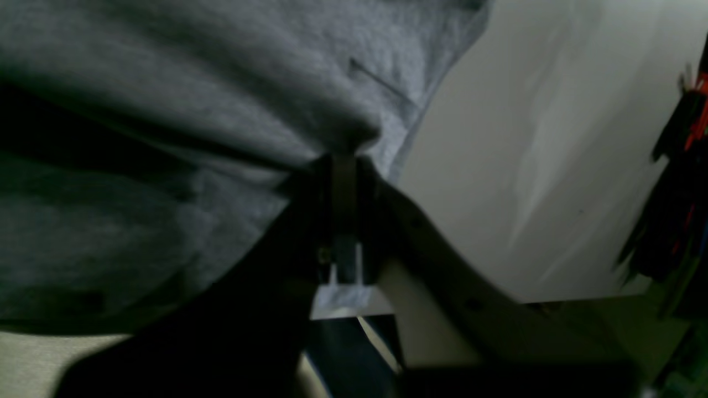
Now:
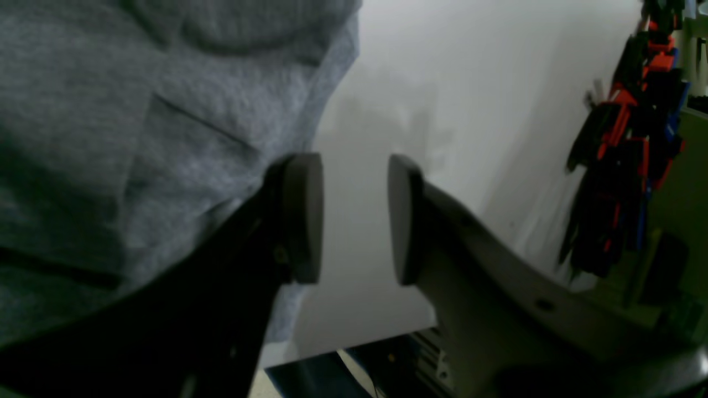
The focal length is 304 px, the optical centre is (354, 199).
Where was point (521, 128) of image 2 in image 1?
[611, 103]
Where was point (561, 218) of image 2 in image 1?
[631, 212]
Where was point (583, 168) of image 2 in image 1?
[666, 159]
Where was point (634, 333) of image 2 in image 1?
on the gripper
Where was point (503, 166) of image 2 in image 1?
[583, 144]
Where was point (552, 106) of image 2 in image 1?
[650, 81]
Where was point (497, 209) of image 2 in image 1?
[567, 193]
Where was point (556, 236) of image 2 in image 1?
[621, 232]
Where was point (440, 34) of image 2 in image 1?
out of view
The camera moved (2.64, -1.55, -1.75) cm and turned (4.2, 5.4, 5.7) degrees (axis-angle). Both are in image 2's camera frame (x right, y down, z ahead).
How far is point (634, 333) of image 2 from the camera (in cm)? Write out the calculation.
In image 1: it moves with the camera, so can't triangulate
Depth ≈ 4.6 cm
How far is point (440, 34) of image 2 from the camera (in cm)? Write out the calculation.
In image 1: out of view, so can't triangulate
Depth ≈ 23.6 cm
